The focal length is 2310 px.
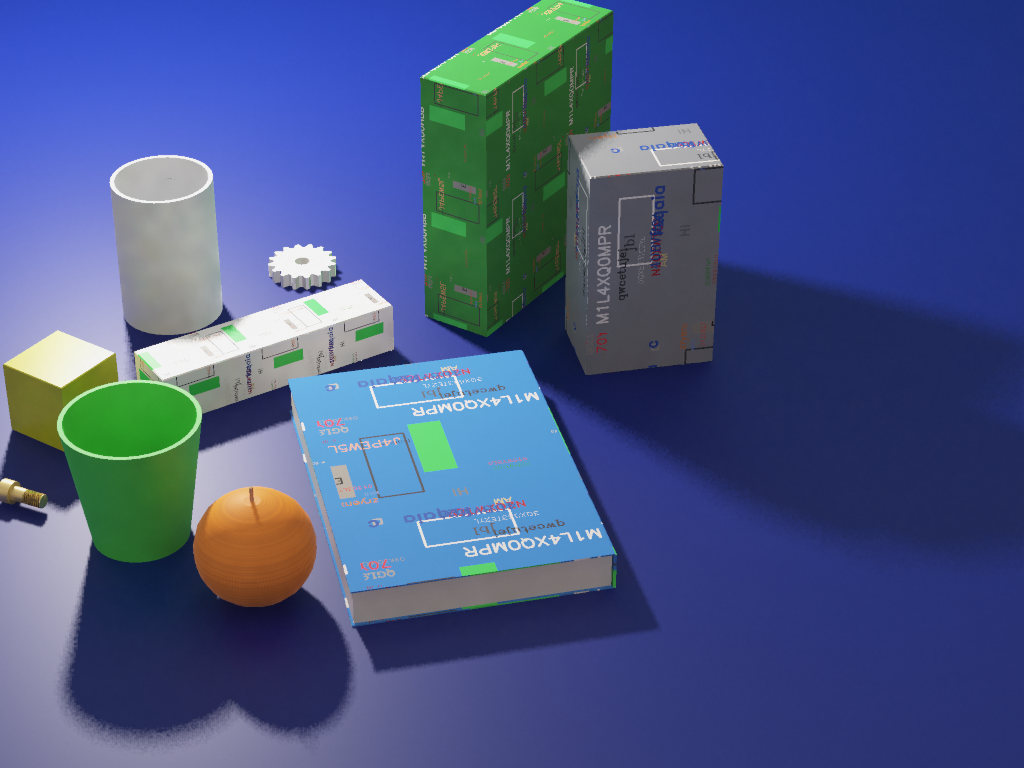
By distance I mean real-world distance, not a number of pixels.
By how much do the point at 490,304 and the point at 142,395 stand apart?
0.999ft

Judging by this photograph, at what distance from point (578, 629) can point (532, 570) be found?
47 mm

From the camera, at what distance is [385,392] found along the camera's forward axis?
1580 millimetres

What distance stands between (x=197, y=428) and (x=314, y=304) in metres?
0.245

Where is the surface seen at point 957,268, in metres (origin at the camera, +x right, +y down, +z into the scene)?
(0.342, -0.089, 1.778)

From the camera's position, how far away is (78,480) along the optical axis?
1435mm

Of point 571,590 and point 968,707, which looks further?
point 571,590

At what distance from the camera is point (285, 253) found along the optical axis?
177.4 centimetres

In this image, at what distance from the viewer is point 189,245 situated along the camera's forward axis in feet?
5.447

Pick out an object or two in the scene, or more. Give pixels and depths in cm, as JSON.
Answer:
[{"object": "box", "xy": [507, 158], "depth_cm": 163.6}, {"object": "cube", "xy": [53, 382], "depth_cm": 154.1}]

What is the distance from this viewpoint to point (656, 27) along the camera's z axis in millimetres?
2152

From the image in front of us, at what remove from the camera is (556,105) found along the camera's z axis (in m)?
1.674

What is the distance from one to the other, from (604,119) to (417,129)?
275 mm

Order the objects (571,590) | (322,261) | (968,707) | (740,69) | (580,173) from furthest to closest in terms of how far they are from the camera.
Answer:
(740,69)
(322,261)
(580,173)
(571,590)
(968,707)

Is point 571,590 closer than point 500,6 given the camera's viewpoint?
Yes

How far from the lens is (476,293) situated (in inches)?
65.98

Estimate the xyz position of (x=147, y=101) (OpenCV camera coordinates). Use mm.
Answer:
(-318, -247, 2019)

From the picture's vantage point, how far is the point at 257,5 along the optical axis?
7.193ft
